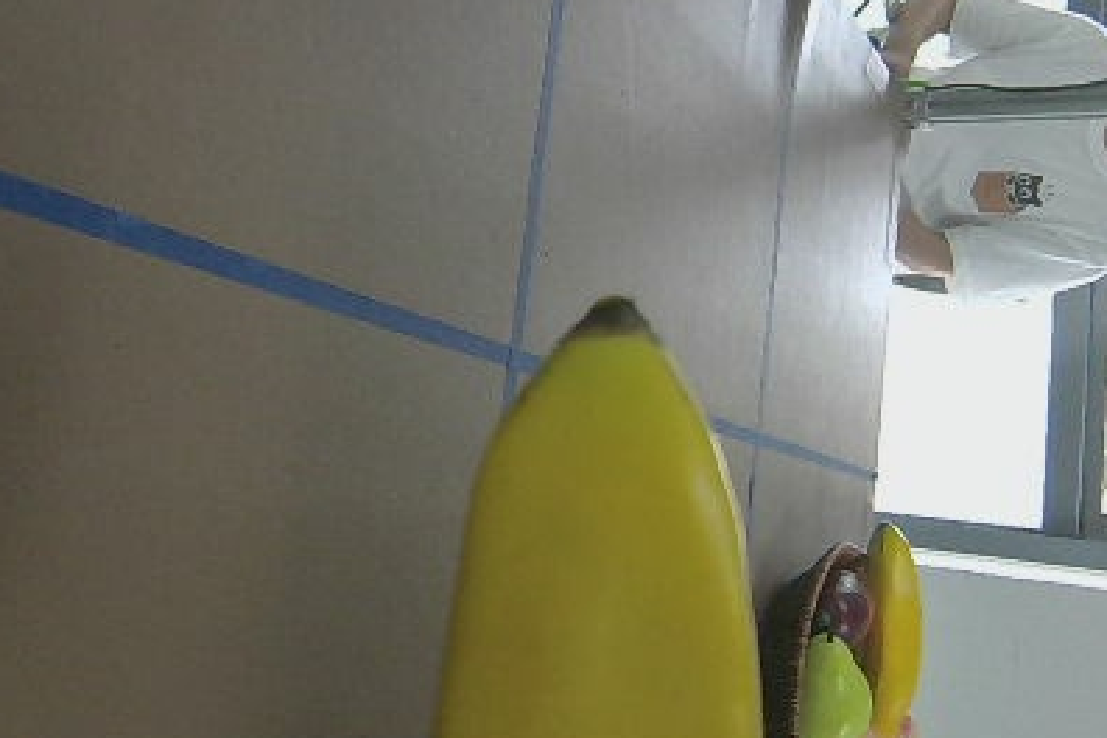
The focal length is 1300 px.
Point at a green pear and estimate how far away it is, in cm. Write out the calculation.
Location: (834, 686)
Opposite edges: (800, 693), (870, 693)
Apparent span = 870 - 800 = 70 px
Actual span ≈ 5.4 cm
Depth = focal length × actual span / apparent span = 1300 × 5.4 / 70 = 100.3 cm
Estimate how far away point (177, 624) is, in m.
0.436
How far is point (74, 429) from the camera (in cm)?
39.4
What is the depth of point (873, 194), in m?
1.249
